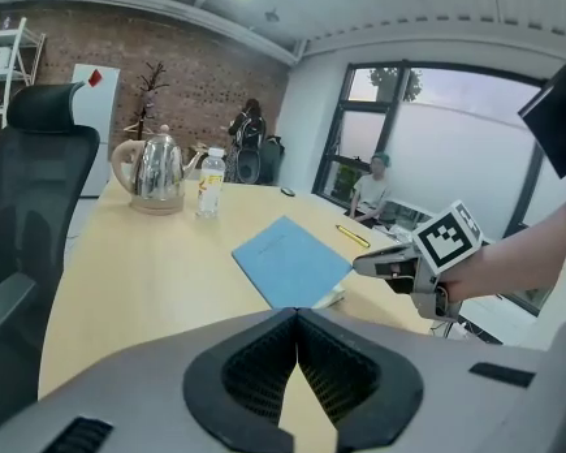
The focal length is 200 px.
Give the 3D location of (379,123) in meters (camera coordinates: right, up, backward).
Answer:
(1.327, 1.426, -2.328)

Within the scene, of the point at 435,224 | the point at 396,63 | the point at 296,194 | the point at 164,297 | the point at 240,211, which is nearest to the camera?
the point at 435,224

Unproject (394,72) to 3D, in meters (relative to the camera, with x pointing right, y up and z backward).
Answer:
(1.499, 2.073, -1.968)

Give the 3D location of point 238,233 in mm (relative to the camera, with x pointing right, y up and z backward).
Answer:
(-118, -20, -521)

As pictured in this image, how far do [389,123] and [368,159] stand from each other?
577 mm

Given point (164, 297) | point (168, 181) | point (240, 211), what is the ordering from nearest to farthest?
point (164, 297)
point (168, 181)
point (240, 211)

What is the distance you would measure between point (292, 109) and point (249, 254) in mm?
3448

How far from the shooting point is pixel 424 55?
4.990ft

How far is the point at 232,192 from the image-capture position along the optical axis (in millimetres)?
851

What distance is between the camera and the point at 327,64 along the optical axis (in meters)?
2.51

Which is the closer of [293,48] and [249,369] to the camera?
[249,369]

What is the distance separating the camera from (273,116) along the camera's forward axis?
3346 mm

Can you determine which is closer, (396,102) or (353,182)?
(396,102)

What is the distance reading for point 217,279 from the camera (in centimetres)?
33.8

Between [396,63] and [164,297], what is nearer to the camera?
[164,297]

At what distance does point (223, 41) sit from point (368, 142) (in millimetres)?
2728

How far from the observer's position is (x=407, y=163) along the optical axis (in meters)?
2.02

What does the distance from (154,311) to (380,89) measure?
10.485 ft

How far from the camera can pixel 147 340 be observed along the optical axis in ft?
0.66

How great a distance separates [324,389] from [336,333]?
0.04 metres

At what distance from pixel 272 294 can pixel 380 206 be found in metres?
2.14

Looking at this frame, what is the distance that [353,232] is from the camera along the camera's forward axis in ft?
2.51

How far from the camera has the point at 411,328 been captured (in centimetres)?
32.5
